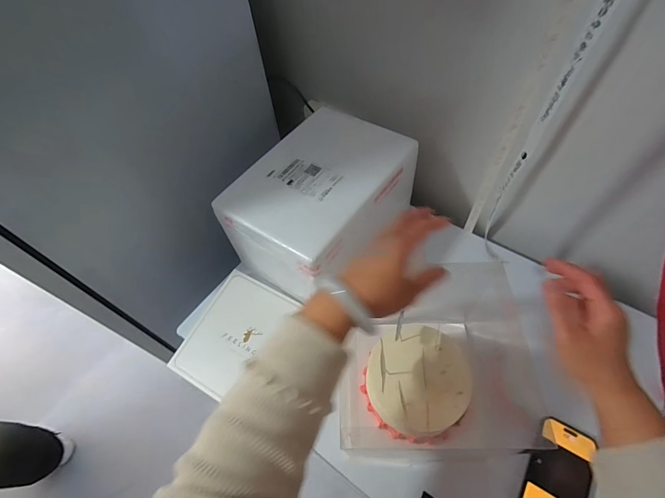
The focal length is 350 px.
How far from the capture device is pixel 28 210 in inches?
25.19

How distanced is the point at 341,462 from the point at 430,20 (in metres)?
0.86

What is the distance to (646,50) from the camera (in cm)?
46.8

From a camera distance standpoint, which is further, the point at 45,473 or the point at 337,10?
the point at 45,473

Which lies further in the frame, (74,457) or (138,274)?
(74,457)

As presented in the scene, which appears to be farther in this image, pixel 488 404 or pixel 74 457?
pixel 74 457

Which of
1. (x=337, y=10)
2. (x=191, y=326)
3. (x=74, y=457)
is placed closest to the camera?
(x=191, y=326)

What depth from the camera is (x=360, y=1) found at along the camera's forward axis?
0.76 meters

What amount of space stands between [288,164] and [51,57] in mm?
431

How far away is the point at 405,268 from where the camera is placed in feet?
1.15

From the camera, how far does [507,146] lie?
549mm

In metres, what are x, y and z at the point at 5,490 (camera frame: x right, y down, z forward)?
(-0.934, 0.690, 1.002)

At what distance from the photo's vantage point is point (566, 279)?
1.297 feet

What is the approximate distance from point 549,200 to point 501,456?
1.506 feet

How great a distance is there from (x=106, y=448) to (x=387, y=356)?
4.582ft

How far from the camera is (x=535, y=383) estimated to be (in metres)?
0.57

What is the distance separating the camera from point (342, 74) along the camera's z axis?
852 mm

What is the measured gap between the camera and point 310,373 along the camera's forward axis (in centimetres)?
30.4

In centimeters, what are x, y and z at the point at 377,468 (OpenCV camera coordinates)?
(6.8, 33.3, 53.2)

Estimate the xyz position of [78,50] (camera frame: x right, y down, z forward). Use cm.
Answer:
(-44.9, -35.1, 62.2)

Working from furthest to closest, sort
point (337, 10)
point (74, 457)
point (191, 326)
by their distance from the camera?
point (74, 457) > point (337, 10) > point (191, 326)

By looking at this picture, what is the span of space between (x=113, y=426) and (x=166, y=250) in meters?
0.94

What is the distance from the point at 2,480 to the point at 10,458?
0.05m
